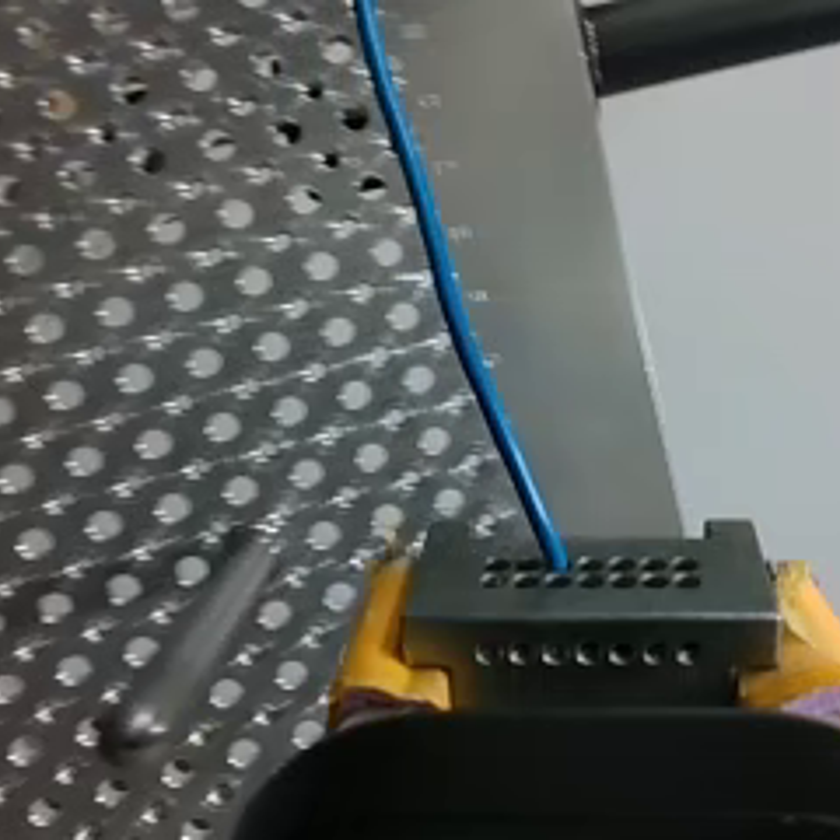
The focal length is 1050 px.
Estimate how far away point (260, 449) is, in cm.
32.0
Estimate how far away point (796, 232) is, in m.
0.371
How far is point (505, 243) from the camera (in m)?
0.326
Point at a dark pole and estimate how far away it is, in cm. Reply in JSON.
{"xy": [656, 40], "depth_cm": 35.5}
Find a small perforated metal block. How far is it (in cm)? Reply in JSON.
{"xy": [635, 628], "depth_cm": 11.4}
